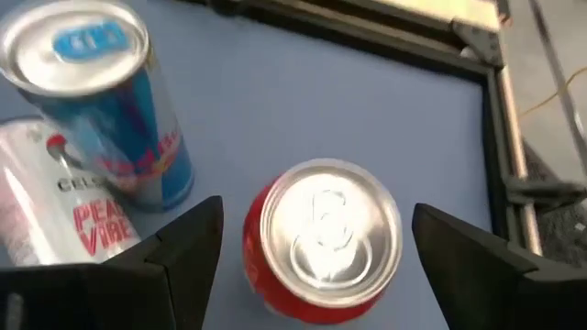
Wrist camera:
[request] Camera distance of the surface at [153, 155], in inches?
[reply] 6.2 inches from the camera.
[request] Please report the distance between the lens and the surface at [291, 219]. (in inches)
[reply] I'd estimate 4.3 inches.
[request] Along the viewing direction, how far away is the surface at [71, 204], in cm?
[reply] Estimated at 16.0 centimetres.
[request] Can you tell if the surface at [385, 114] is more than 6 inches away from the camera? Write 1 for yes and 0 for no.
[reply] 1
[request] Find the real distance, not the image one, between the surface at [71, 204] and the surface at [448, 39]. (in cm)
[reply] 38.1 centimetres
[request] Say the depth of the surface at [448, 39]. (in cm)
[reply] Approximately 33.6 centimetres.
